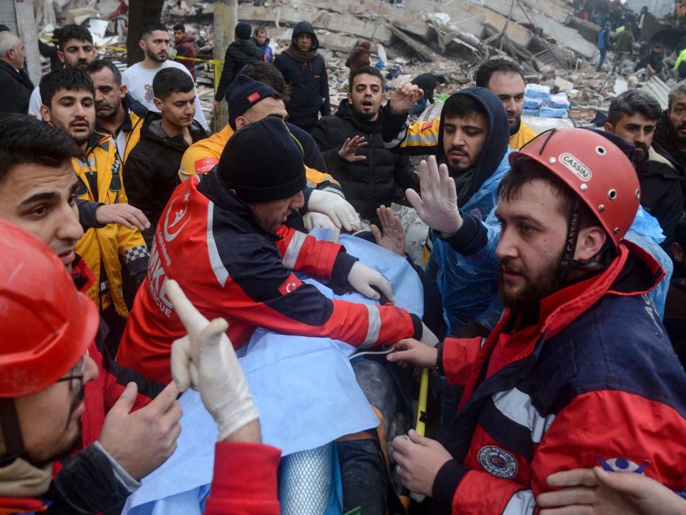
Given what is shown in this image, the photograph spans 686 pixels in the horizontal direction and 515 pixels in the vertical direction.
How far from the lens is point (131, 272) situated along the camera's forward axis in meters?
3.54

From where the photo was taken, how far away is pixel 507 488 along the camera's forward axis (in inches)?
65.0

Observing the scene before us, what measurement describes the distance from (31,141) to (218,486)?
1.53 m

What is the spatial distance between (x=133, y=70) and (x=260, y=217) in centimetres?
463

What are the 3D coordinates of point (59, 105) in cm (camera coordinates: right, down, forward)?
(-208, -111, 375)

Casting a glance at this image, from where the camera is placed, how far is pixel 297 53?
7.65 metres

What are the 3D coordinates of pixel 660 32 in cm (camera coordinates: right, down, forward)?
(1377, -977, 2340)

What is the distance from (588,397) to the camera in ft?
4.83

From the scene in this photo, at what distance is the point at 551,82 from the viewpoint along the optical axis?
18.2 metres

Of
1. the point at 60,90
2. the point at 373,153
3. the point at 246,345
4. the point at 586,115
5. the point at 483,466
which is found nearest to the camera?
the point at 483,466

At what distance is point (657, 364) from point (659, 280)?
0.38m

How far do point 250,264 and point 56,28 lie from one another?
2105 centimetres

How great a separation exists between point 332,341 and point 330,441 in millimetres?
501

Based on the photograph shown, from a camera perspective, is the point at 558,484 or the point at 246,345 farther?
the point at 246,345

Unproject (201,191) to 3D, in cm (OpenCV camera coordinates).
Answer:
(-66, -31, 244)

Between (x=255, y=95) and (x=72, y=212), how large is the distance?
2235mm

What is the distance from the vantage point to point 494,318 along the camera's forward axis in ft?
9.30

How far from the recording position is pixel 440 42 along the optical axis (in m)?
21.1

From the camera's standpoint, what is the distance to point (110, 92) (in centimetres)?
447

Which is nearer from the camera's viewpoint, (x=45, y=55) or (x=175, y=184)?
(x=175, y=184)

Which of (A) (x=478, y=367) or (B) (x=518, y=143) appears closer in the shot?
(A) (x=478, y=367)

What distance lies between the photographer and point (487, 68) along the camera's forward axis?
451cm

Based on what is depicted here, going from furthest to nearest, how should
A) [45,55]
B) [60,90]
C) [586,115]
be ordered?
1. [586,115]
2. [45,55]
3. [60,90]
